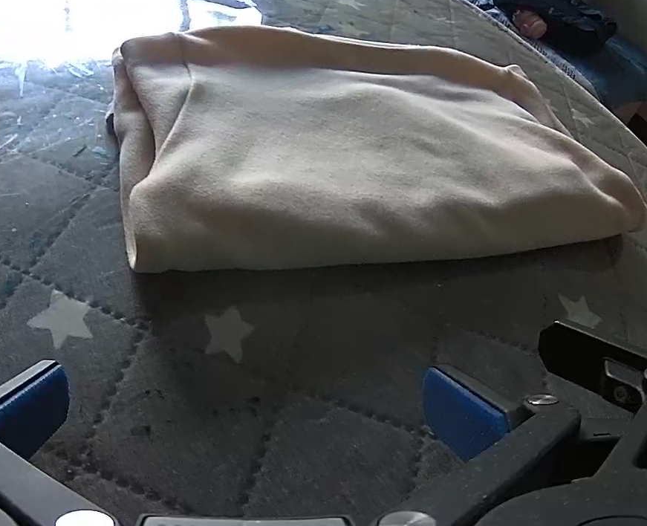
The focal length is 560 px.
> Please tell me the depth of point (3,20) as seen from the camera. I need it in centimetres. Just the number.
30.4
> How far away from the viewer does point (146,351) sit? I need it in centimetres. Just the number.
18.4
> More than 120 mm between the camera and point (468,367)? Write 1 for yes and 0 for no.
1
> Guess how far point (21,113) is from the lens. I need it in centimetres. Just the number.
24.6
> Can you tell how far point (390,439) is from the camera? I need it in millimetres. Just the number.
185
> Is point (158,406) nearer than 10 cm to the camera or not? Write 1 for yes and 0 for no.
0
